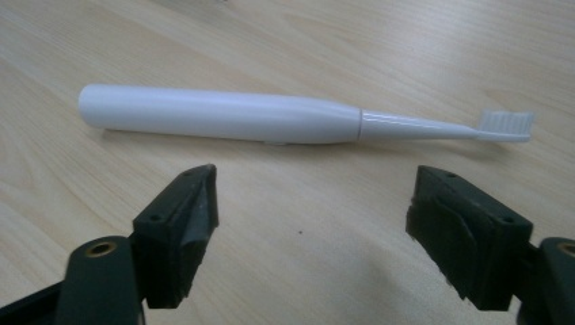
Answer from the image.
> If I'm looking through this camera, how far away is the bristles at (506, 123), in centimeters?
14.7 cm
> Depth reading at the spot at pixel (532, 119), in centimeters?
14.3 cm
> What's the range from the camera to the spot at pixel (454, 302), in centimeters?
11.8 cm
> Depth of the spot at pixel (42, 175) from the viewer, in centimeters?
16.2 cm
